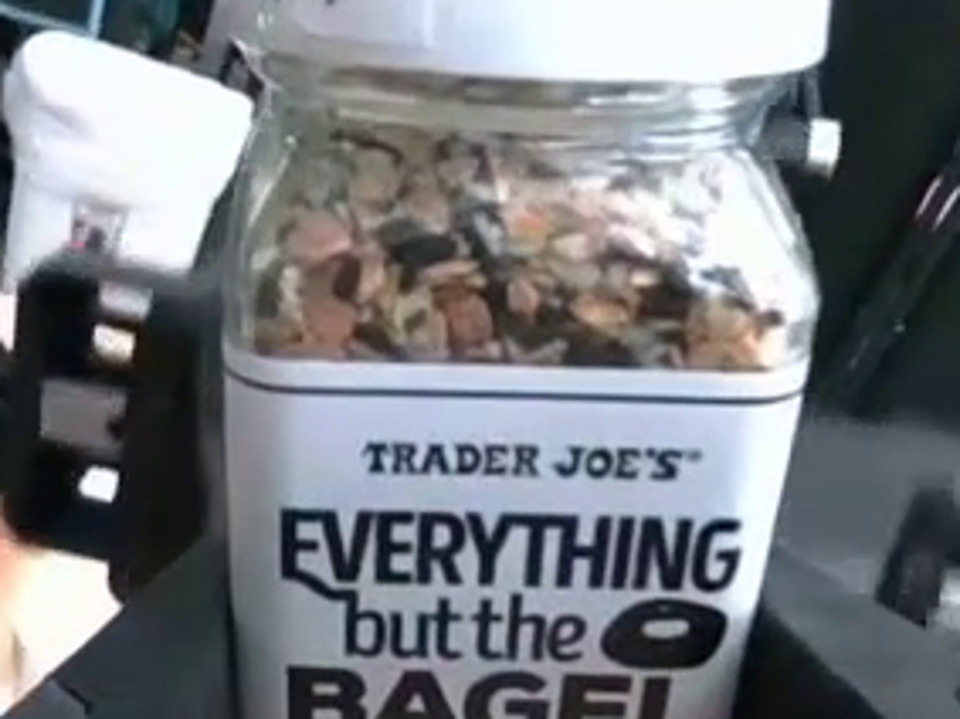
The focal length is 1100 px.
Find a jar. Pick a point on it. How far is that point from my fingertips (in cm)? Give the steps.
Where the fingertips would meet: pixel (473, 584), depth: about 10.9 cm
Jar: pixel (517, 266), depth: about 7.2 cm
Ahead = object depth - fingertip depth = 7.2 - 10.9 = -3.7 cm
Right of the fingertips: about -0.1 cm
Down from the fingertips: about -2.7 cm
Total distance = sqrt(ahead^2 + right^2 + down^2) = sqrt((-3.7)^2 + (-0.1)^2 + (-2.7)^2) = 4.6 cm
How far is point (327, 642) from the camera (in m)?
0.082
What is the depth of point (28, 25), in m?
2.597
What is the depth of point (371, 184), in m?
0.073
